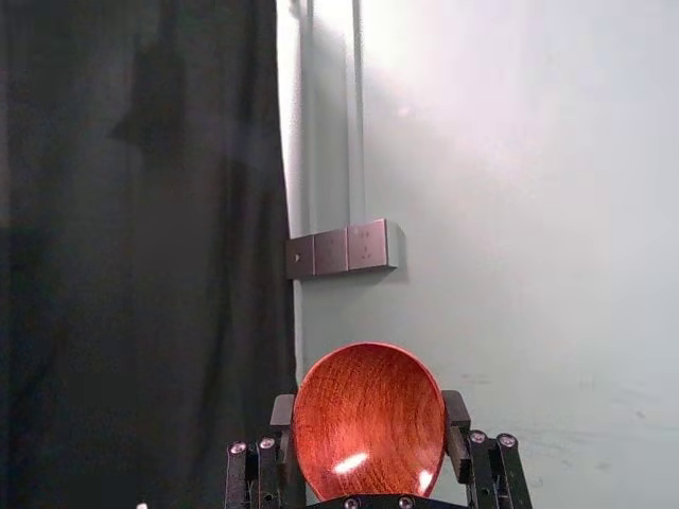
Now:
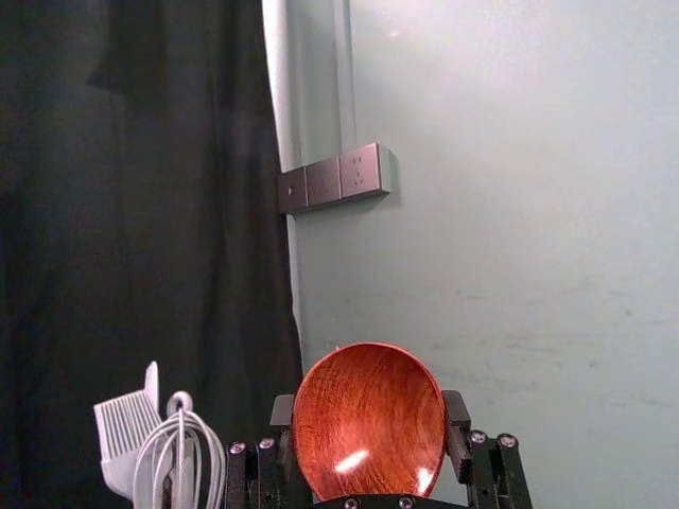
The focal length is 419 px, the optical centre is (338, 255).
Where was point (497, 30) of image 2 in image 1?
[505, 117]
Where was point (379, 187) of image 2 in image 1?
[386, 262]
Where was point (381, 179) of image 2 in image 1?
[388, 255]
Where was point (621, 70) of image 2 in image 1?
[628, 168]
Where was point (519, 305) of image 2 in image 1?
[526, 396]
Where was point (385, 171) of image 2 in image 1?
[393, 246]
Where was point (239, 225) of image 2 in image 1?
[246, 289]
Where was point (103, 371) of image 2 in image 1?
[100, 440]
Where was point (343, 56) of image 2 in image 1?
[355, 128]
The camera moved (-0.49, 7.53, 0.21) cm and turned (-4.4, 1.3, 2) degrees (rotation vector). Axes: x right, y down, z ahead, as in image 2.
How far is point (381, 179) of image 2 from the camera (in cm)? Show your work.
Match in image 1: (388, 255)
Lens distortion: small
Corrected for the turn = (388, 255) rotated by (4.4, -1.3, -2) degrees = (378, 221)
Shift in y = 221 - 179 = 42 px
Pixels from centre = 221 - 255 = -34 px
Depth = (focal length * move down - pixels from centre * move ahead) / shift = (419 * 7.53 - (-34) * 0.21) / 42 = (3155.07 - (-7.14)) / 42 = 3162.21 / 42 = 75.3 cm
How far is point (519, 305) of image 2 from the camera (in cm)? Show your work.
Match in image 1: (526, 396)
Lens distortion: small
Corrected for the turn = (526, 396) rotated by (4.4, -1.3, -2) degrees = (515, 354)
Shift in y = 354 - 305 = 49 px
Pixels from centre = 354 - 255 = 99 px
Depth = (focal length * move down - pixels from centre * move ahead) / shift = (419 * 7.53 - 99 * 0.21) / 49 = (3155.07 - 20.79) / 49 = 3134.28 / 49 = 64.0 cm
